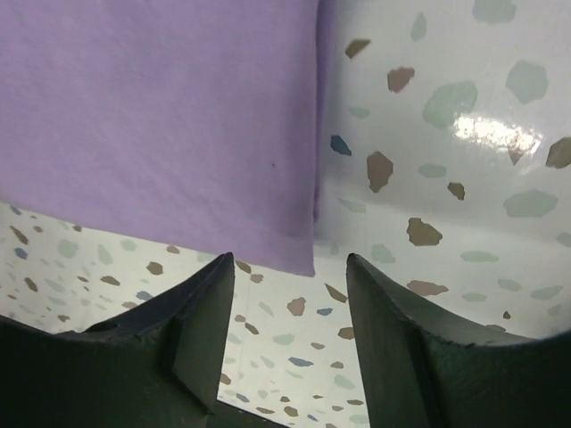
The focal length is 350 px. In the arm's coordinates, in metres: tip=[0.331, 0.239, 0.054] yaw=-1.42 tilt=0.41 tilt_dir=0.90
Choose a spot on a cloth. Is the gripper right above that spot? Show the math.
Cloth: pixel (159, 119)
Going straight down, the gripper lands at: (309, 218)
Gap right in the picture ≈ -0.078 m
Gap up in the picture ≈ 0.043 m
Picture right, in the arm's axes = (cos(yaw), sin(yaw)) = (cos(-1.42), sin(-1.42)) = (0.150, -0.989)
Picture up, in the arm's axes = (-sin(yaw), cos(yaw)) = (0.989, 0.150)
Move = gap right · picture right + gap up · picture up = -0.078 · (0.150, -0.989) + 0.043 · (0.989, 0.150) = (0.031, 0.084) m
Target = tip + move = (0.331, 0.239) + (0.031, 0.084) = (0.362, 0.323) m
Length of the move = √(0.031² + 0.084²) = 0.090 m
Lined up (within 0.02 m)? 0.090 ≥ 0.02, so no
